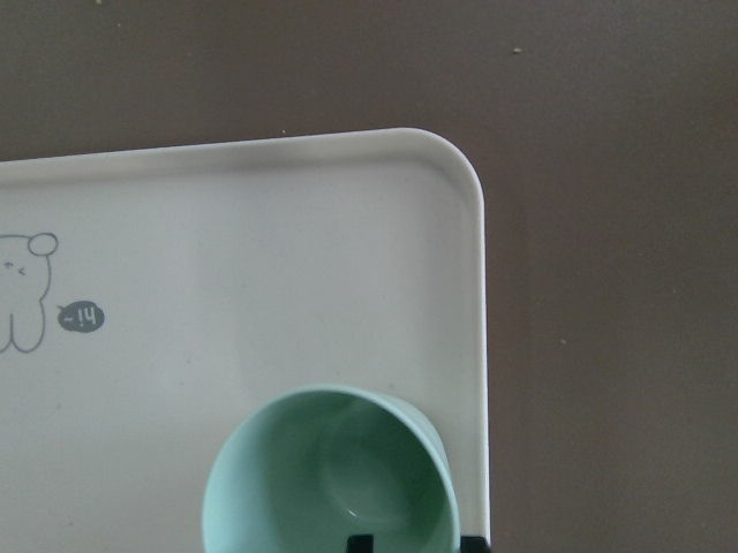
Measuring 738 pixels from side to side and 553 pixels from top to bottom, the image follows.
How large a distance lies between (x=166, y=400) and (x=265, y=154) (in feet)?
0.422

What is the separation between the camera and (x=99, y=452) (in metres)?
0.270

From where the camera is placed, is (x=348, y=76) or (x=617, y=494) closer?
(x=617, y=494)

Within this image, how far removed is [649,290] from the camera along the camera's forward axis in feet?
0.691

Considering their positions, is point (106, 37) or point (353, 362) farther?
point (106, 37)

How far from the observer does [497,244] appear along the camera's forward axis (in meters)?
0.225

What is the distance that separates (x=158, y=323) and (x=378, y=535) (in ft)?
0.470

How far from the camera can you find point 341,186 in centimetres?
24.1

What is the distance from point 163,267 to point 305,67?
0.118 metres

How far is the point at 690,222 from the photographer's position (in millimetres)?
207

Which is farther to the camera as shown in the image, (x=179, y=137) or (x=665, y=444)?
(x=179, y=137)

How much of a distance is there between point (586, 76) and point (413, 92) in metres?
0.071

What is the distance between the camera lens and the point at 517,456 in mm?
222

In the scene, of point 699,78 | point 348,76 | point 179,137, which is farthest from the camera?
point 179,137

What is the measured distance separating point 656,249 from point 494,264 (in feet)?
0.206

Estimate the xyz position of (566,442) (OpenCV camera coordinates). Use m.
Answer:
(0.080, 0.069, 0.217)

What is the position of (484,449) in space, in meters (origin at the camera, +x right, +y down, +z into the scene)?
(0.048, 0.073, 0.222)

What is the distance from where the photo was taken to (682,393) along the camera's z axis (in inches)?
8.15

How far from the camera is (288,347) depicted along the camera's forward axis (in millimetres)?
246

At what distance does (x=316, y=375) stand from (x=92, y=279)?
0.423 feet

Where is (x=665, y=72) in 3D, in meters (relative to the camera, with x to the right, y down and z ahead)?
(0.117, -0.080, 0.210)

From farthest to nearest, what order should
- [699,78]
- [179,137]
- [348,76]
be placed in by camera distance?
[179,137] → [348,76] → [699,78]

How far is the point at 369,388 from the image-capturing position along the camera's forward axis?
23.6 centimetres
